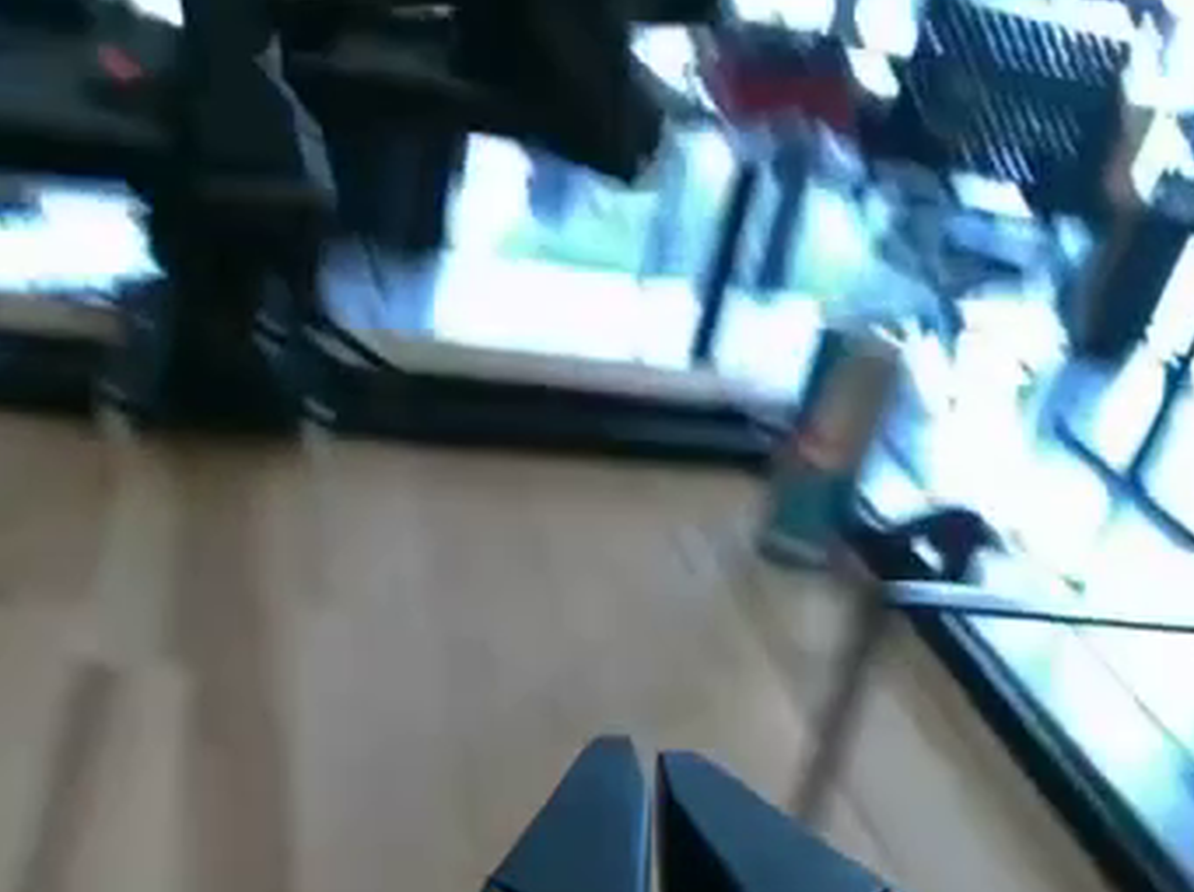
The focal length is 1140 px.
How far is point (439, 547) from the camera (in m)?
0.58
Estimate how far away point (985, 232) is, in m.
3.51
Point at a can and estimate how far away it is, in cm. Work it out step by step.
Pixel: (852, 383)
Endpoints: (788, 565), (872, 328)
Size in the image = √((872 - 788)² + (565 - 328)²) = 251 px
Real size ≈ 13.5 cm
Depth = focal length × real size / size in the image = 1140 × 13.5 / 251 = 61.3 cm
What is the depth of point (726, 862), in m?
0.08
